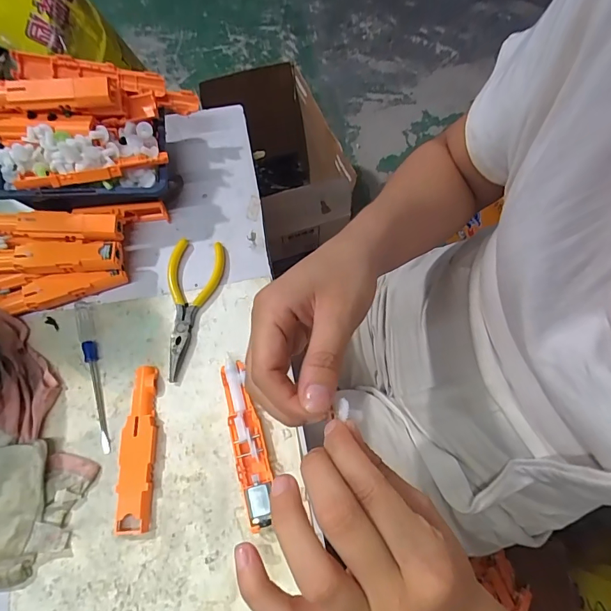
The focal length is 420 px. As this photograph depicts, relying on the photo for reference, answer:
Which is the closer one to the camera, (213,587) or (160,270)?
(213,587)

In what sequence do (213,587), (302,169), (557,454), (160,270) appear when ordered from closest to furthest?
(213,587), (557,454), (160,270), (302,169)

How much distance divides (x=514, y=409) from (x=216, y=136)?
0.383 m

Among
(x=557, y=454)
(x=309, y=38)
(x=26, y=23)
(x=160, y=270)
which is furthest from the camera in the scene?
(x=309, y=38)

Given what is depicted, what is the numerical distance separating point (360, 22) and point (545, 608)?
1.597 m

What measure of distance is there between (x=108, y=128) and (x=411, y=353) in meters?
0.347

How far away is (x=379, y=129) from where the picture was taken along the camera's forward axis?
49.50 inches

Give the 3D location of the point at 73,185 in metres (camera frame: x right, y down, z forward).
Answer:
(-0.191, -0.098, 0.344)

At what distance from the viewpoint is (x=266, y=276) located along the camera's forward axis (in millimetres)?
375

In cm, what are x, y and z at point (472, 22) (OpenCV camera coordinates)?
(54.5, -92.2, 136.5)

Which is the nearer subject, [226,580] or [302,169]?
[226,580]

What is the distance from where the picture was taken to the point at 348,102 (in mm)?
1296

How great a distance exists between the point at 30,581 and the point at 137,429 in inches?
4.64

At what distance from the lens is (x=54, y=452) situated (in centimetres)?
31.7

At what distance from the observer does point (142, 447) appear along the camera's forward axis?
1.026 ft

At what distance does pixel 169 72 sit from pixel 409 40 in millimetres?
764

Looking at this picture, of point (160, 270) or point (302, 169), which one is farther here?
point (302, 169)

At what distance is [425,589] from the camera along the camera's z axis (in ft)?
0.527

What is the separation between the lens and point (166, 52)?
130.6 centimetres

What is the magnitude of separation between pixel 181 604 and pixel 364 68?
1.433 meters

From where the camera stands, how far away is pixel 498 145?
309 millimetres

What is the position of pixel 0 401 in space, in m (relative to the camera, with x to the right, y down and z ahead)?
(-0.228, 0.071, 0.313)

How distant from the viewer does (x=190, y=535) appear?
0.978 ft
